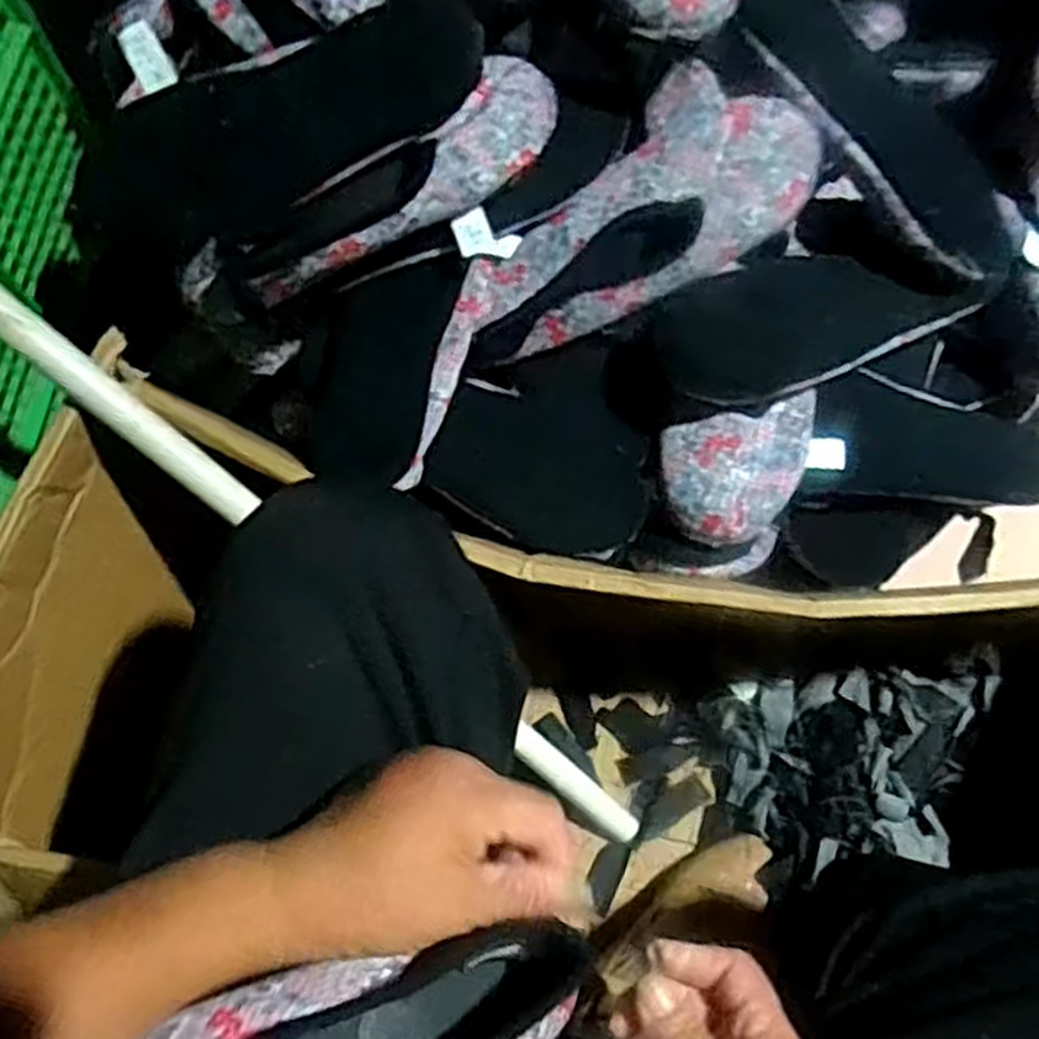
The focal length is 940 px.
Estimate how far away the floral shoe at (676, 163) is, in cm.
60.8
